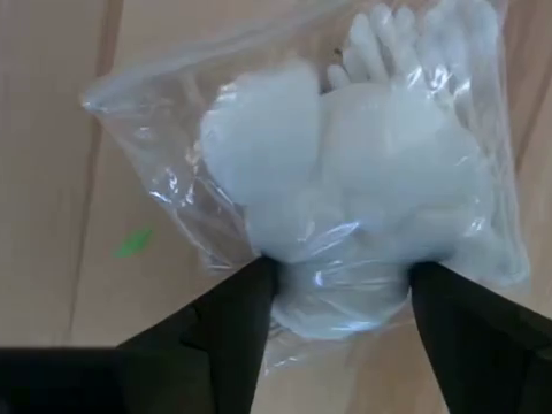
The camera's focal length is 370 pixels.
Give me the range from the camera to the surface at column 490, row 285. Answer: About 11.2 cm
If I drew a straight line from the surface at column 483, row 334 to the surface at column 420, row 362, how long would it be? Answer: About 6.4 cm
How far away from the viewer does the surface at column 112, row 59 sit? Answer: About 9.2 cm
